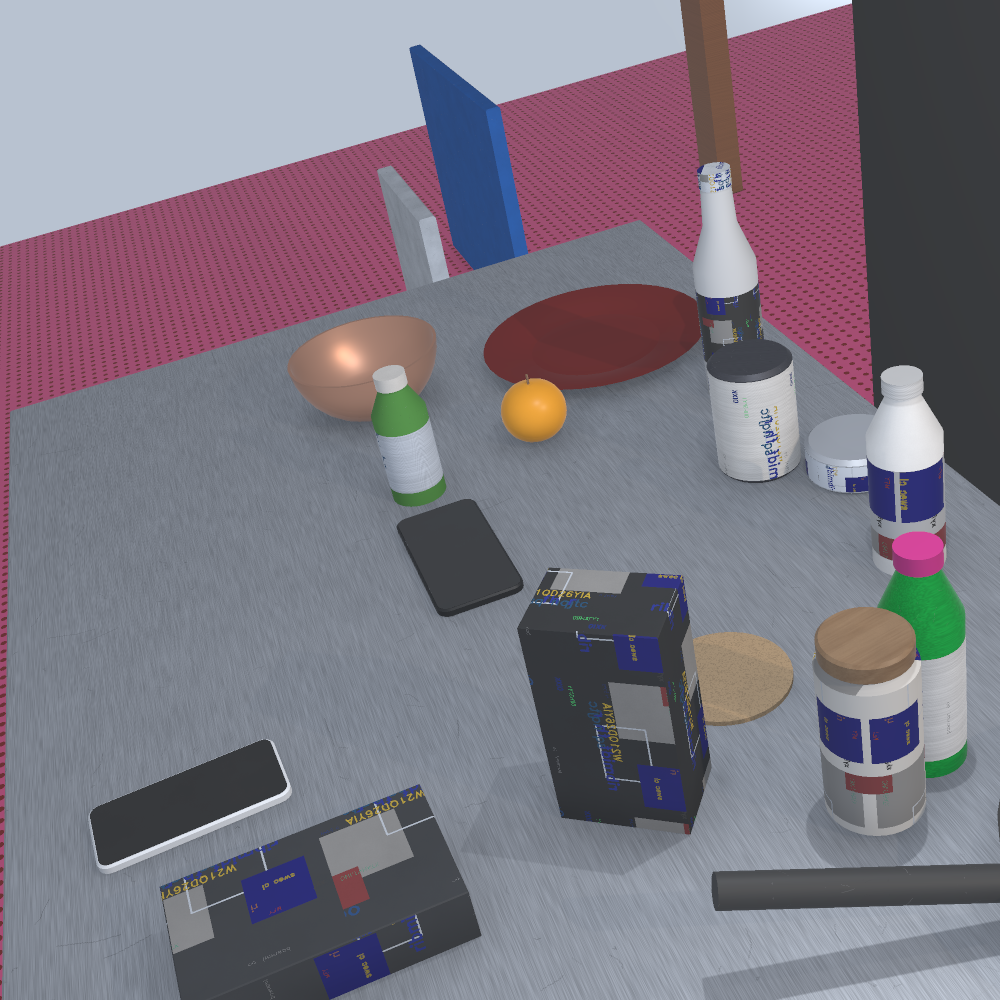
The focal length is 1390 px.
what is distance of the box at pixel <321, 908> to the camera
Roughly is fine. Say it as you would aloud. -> Eighty-six centimetres.
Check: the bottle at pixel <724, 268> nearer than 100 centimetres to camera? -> No.
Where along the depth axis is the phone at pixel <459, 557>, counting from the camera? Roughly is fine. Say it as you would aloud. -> One hundred twenty-one centimetres.
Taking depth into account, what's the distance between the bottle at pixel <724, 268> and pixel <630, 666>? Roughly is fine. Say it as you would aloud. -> Fifty-six centimetres.
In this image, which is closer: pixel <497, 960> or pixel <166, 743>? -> Pixel <497, 960>.
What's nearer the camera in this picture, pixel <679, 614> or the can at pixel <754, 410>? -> Pixel <679, 614>.
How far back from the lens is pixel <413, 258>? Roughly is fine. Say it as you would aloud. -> Three hundred twelve centimetres.
